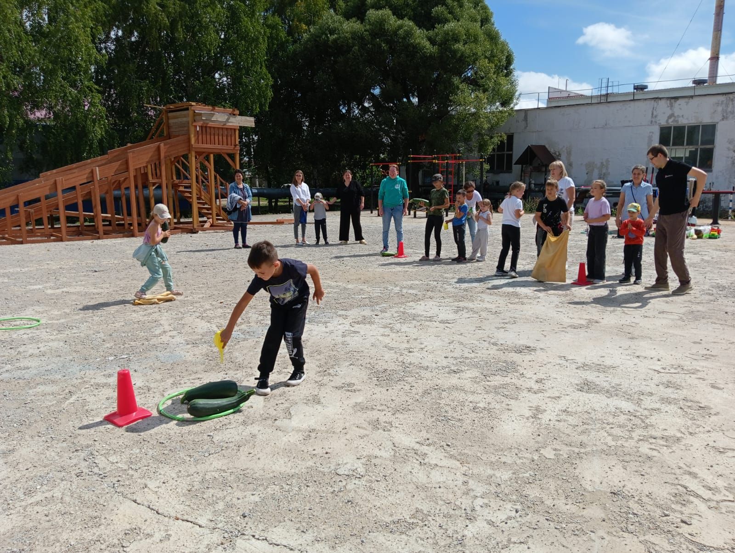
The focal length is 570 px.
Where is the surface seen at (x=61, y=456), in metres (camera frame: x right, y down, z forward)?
(-1.91, 1.13, 3.59)

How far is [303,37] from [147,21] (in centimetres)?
932

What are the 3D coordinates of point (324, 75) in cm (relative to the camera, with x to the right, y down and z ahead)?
(-227, -1063, 3025)

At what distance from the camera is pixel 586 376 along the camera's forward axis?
193 inches

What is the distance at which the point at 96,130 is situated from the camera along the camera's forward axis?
21.3m

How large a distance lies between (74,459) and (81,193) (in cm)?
1434

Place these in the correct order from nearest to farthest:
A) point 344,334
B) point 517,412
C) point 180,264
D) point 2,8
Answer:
point 517,412 < point 344,334 < point 180,264 < point 2,8

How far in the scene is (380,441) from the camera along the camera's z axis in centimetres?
376

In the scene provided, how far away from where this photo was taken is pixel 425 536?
280 cm

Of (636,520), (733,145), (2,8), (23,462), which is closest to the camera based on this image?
(636,520)

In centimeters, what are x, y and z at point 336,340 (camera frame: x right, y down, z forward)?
(-32, 67, 604)

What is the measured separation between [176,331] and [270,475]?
3533 mm

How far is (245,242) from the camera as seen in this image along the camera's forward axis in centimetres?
1378

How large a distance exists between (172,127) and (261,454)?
16794mm

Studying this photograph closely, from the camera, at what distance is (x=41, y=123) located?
2105 cm

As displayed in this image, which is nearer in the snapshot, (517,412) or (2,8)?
(517,412)

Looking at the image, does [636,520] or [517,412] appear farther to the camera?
[517,412]

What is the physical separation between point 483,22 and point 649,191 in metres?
27.7

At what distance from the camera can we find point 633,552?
2646 mm

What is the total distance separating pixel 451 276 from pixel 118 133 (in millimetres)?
20110

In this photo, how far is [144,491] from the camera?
3.20m

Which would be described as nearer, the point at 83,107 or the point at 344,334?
the point at 344,334

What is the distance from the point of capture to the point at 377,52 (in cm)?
2933
